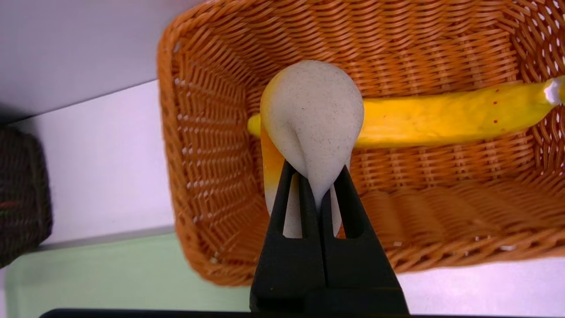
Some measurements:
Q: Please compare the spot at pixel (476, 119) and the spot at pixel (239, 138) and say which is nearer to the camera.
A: the spot at pixel (476, 119)
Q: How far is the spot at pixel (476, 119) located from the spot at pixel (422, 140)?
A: approximately 3.5 cm
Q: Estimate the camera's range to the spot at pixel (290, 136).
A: approximately 9.9 cm
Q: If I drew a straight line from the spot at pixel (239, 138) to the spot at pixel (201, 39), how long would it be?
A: approximately 8.7 cm
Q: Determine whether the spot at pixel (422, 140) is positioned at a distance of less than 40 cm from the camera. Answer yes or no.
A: yes
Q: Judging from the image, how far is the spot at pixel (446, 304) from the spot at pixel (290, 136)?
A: approximately 22.5 cm
